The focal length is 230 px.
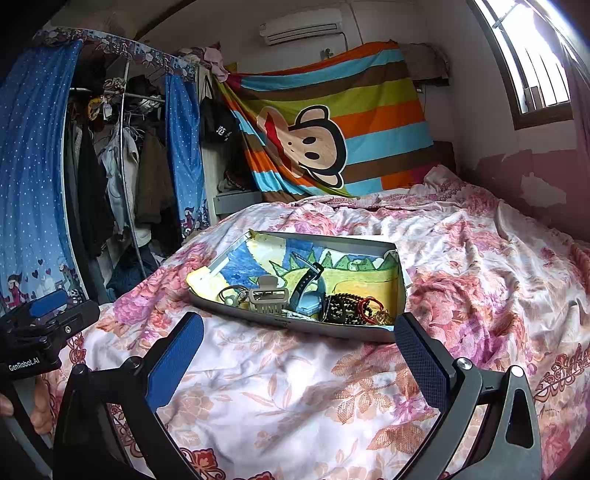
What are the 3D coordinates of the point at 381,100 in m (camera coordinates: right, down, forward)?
(0.656, -1.152, 1.392)

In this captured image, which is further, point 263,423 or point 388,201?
point 388,201

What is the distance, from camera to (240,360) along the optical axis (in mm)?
260

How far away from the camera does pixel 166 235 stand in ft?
4.158

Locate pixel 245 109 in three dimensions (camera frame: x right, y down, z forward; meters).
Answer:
(-0.382, -1.035, 1.420)

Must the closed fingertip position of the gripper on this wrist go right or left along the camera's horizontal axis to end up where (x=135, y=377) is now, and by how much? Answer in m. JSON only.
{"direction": "left", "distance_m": 0.053}

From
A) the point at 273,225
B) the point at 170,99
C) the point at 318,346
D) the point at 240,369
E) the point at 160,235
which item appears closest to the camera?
the point at 240,369

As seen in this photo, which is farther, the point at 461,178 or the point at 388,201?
the point at 461,178

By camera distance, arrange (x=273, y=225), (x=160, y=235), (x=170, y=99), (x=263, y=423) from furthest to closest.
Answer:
1. (x=160, y=235)
2. (x=170, y=99)
3. (x=273, y=225)
4. (x=263, y=423)

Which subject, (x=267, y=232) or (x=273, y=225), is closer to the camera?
(x=267, y=232)

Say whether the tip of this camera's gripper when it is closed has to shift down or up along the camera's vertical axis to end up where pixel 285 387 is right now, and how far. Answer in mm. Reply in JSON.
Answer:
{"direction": "down", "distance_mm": 116}

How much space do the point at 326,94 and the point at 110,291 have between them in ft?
6.424

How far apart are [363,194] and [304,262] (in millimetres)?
1265

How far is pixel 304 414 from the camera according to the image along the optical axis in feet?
0.580

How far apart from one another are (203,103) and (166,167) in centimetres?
58.4

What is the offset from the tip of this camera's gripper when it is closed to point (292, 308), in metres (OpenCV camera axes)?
(-0.007, 0.052, 0.202)

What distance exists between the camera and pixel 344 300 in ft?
1.092

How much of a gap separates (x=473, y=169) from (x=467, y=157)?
137 mm

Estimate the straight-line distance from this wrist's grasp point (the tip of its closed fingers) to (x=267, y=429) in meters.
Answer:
0.134

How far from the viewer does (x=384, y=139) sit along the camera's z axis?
1.476m

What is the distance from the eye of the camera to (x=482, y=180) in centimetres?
111.6

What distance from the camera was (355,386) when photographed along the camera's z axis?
181 millimetres

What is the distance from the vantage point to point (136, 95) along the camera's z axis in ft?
2.480

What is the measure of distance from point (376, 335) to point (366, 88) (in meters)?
1.811

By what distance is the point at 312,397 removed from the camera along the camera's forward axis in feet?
0.672

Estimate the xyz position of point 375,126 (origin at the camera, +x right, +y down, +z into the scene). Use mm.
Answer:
(602, -924, 1463)

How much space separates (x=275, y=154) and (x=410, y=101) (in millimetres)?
1166
